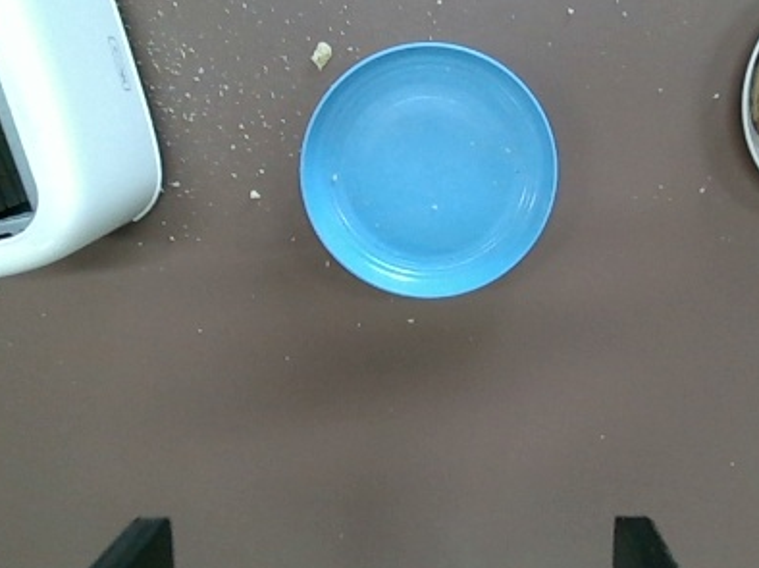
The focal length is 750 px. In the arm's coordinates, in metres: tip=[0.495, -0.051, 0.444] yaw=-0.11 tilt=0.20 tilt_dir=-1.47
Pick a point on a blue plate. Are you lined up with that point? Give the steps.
Blue plate: at (430, 151)
Spot straight below the gripper: (407, 174)
Gap right in the picture ≈ 0.018 m
Gap up in the picture ≈ 0.019 m
Picture right, in the arm's axes = (cos(yaw), sin(yaw)) = (cos(-0.11), sin(-0.11)) = (0.994, -0.110)
Picture up, in the arm's axes = (-sin(yaw), cos(yaw)) = (0.110, 0.994)
Move = gap right × picture right + gap up × picture up = 0.018 × (0.994, -0.110) + 0.019 × (0.110, 0.994) = (0.020, 0.017) m
Goal = tip + move = (0.495, -0.051) + (0.020, 0.017) = (0.515, -0.034) m
Length of the move = √(0.020² + 0.017²) = 0.026 m
Lined up (within 0.02 m)? 0.026 ≥ 0.02, so no
